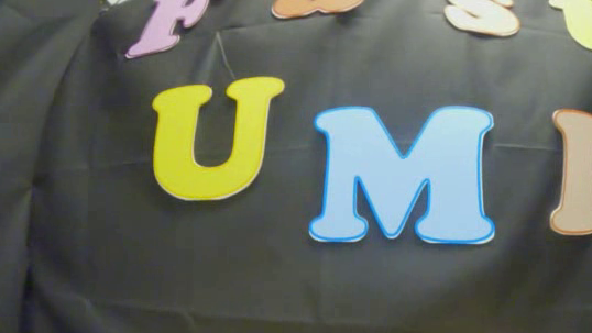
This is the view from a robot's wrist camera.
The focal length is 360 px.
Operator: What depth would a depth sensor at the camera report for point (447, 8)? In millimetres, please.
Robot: 665 millimeters
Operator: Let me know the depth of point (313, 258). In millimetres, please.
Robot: 611 millimeters
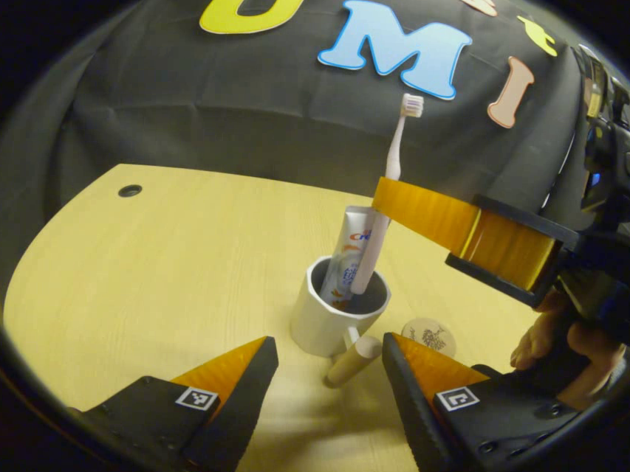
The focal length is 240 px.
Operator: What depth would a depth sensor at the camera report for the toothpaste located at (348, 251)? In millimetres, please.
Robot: 185 millimeters
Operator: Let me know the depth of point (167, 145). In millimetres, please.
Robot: 541 millimeters
